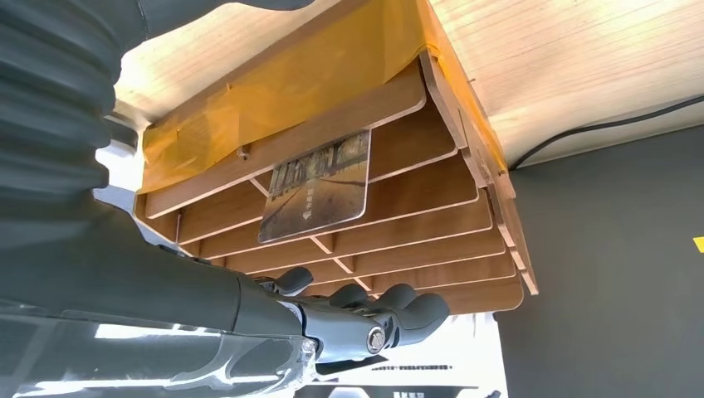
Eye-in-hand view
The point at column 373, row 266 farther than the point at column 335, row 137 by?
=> 3.1 inches farther.
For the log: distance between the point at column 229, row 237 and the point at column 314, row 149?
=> Looks like 4.4 inches.
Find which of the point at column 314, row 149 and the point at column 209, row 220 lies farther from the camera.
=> The point at column 209, row 220, I'd say.
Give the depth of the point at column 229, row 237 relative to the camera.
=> Around 9.7 inches.
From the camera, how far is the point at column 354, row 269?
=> That's 9.7 inches.
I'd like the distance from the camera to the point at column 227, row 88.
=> Maybe 8.7 inches.
